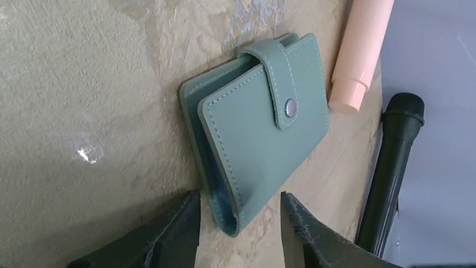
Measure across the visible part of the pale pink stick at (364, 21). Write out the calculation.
Real size ≈ 3.1 cm
Edges: (349, 17), (385, 28)
Size in pixels = sqrt((385 - 349)^2 + (28 - 17)^2) = 38 px
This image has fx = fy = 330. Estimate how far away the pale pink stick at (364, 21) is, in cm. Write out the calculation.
Depth = focal length * real size / size in pixels = 330 * 3.1 / 38 = 26.9 cm
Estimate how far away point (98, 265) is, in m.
0.069
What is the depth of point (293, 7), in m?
0.206
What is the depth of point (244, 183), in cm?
15.1
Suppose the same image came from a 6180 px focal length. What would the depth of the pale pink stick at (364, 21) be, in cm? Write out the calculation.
Depth = focal length * real size / size in pixels = 6180 * 3.1 / 38 = 504.2 cm
